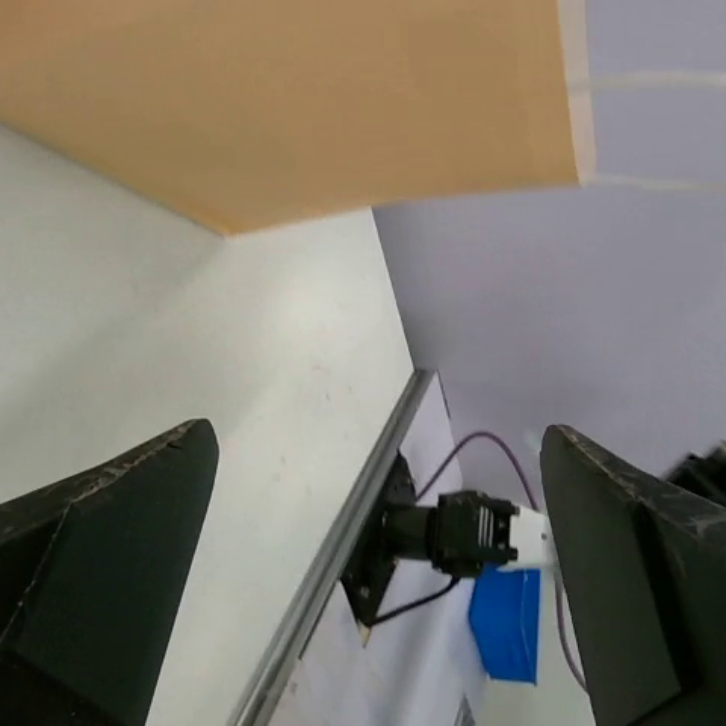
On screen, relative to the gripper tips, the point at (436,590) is lower.
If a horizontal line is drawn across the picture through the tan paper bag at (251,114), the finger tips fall below it.
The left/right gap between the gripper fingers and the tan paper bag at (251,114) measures 62 mm to the left.
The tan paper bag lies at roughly 270 mm from the camera.
